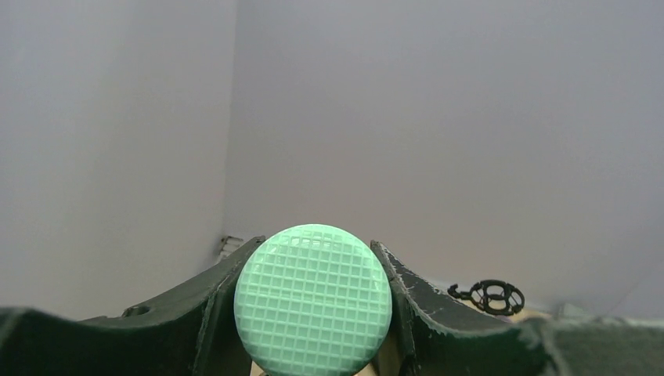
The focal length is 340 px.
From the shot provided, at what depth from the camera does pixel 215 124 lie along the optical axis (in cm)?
73.5

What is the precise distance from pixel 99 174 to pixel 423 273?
2.784 feet

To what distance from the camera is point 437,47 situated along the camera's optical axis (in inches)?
27.16

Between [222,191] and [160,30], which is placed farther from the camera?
[222,191]

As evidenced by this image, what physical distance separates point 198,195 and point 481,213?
0.701 meters

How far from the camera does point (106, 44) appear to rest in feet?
1.226

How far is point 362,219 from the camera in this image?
3.028 feet

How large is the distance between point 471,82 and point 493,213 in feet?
1.152

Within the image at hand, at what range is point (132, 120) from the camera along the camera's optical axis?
450 mm

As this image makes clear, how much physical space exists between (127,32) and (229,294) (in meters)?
0.439

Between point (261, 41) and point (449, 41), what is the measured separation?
0.394 metres

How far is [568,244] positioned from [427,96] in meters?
0.574

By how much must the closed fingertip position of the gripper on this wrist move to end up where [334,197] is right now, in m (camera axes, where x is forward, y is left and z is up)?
(0.748, -0.001, 0.006)

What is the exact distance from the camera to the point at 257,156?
85.5cm

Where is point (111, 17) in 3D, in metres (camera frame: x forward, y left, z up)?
(0.371, 0.252, 0.193)

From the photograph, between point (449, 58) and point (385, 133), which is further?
point (385, 133)

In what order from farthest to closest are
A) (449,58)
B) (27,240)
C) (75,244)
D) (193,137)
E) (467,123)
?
(467,123)
(449,58)
(193,137)
(75,244)
(27,240)

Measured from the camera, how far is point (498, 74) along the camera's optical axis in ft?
2.313

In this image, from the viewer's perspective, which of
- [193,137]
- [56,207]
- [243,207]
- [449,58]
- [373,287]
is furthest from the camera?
[243,207]

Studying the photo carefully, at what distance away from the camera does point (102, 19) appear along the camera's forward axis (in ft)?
1.179

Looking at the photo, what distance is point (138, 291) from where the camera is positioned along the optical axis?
22.83 inches

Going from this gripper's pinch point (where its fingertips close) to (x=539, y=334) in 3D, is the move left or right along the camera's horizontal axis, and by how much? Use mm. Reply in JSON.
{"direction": "right", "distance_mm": 29}

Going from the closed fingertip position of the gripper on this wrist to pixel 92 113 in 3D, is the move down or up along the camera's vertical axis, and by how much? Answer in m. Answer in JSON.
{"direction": "up", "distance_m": 0.111}

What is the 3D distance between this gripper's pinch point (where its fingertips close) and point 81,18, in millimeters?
369

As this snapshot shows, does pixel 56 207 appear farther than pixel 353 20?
No

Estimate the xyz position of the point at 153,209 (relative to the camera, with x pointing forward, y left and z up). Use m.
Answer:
(0.567, 0.311, -0.031)

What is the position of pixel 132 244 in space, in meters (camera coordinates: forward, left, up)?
(0.528, 0.324, -0.085)
